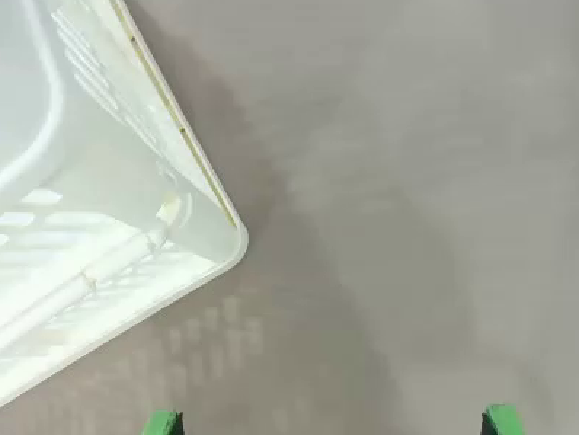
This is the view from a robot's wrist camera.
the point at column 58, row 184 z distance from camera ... 12.4 cm
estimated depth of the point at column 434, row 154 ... 25.8 cm
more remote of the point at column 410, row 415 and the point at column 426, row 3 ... The point at column 426, row 3
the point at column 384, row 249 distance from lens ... 25.2 cm
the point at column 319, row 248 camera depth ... 25.8 cm
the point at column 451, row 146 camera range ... 25.7 cm
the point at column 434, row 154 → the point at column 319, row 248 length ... 7.5 cm
